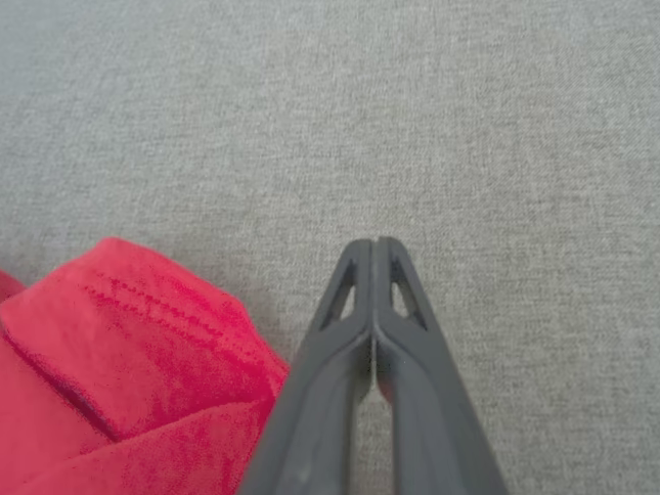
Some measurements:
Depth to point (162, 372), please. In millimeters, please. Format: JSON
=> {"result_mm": 135}
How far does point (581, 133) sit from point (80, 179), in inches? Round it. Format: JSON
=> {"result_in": 7}
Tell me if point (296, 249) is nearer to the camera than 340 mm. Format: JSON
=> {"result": true}
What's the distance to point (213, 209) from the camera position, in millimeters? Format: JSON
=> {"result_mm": 179}
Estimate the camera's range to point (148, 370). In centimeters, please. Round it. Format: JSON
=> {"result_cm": 14}
